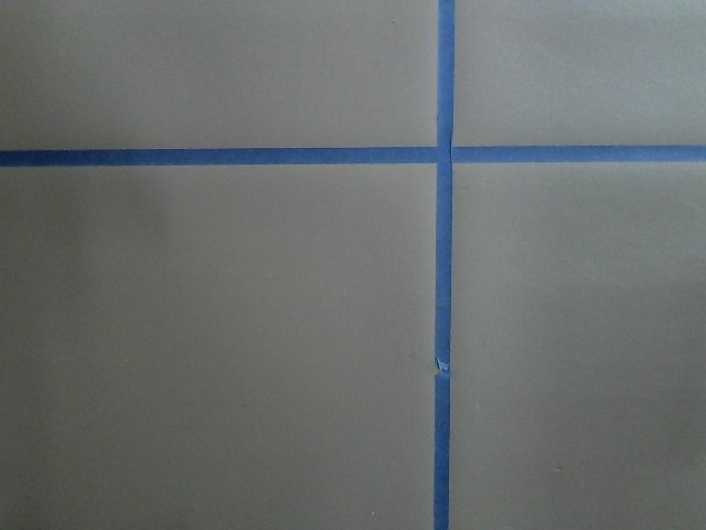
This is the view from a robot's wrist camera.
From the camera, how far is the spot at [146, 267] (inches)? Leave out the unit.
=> 12.8
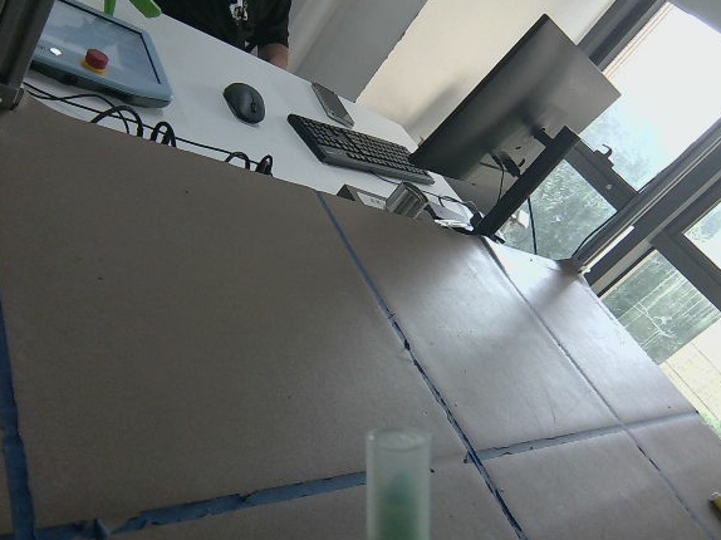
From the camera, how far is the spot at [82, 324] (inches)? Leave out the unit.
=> 15.5
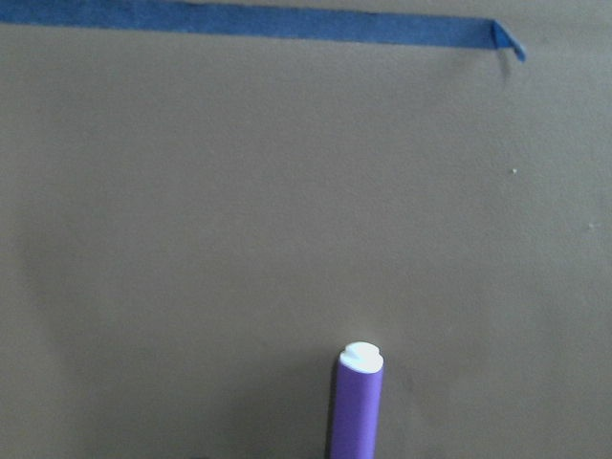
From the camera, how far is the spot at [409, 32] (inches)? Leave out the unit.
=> 6.0
